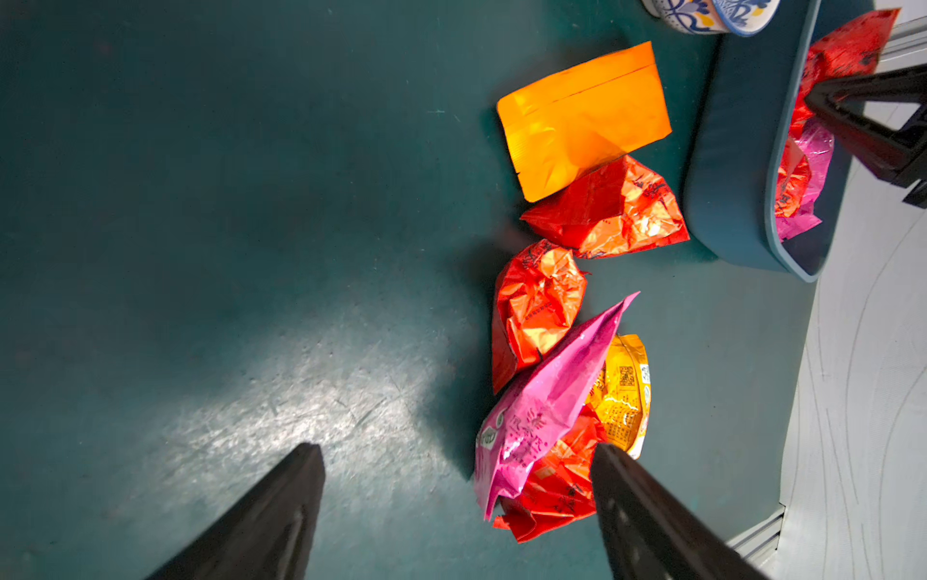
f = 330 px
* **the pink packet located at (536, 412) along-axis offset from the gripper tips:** 0.056 metres
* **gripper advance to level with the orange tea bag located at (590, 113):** 0.143 metres
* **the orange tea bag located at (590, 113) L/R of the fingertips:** right
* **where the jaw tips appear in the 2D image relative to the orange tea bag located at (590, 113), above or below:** below
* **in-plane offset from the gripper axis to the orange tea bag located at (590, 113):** 0.074 metres to the right, then 0.085 metres up
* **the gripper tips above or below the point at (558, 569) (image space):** above
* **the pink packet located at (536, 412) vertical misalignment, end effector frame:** 0.039 metres down
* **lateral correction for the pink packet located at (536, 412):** right
